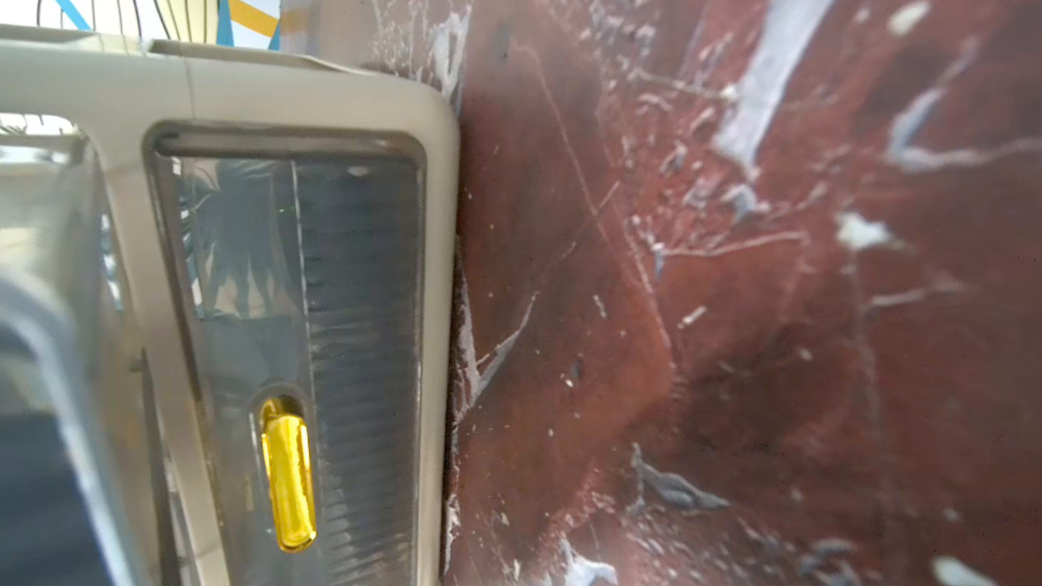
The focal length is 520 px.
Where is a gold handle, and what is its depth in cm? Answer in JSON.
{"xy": [283, 429], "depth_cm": 15.7}
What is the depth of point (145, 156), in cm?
11.4
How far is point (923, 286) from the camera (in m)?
0.061
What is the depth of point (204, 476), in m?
0.153
